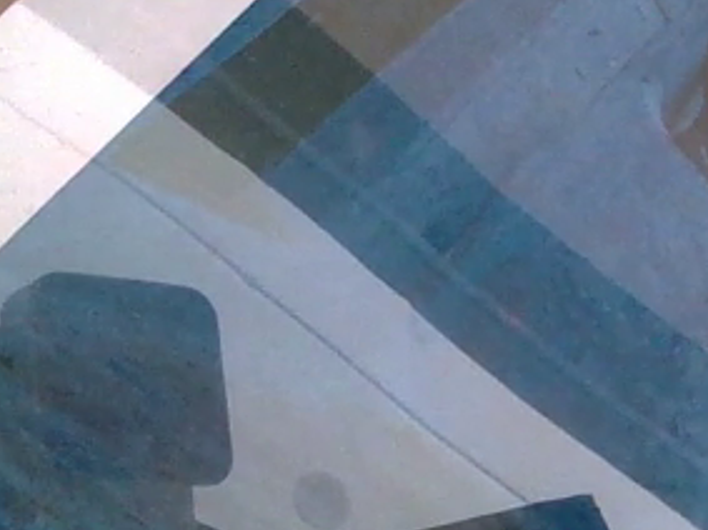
[request] I want to know how far point (116, 416) is from the camera. I need it in centimeters. Round it.
[reply] 10
[request] What depth does the camera see point (369, 136) at (centimeters)? Round it.
[reply] 11
[request] Depth estimate for point (273, 493), please. I need it in centimeters. Round it.
[reply] 11
